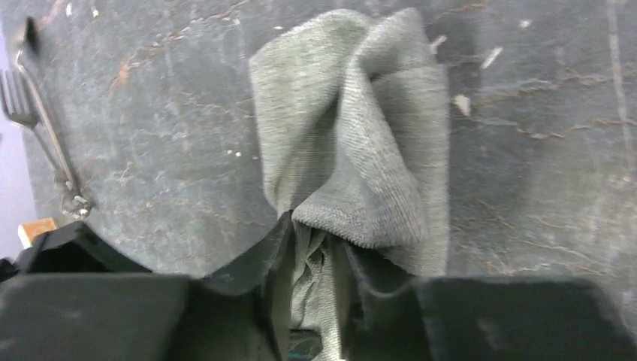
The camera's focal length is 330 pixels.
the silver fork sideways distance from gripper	Left 35.9 cm
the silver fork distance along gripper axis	23.9 cm
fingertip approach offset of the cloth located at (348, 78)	2.0 cm
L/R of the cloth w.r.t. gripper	Right
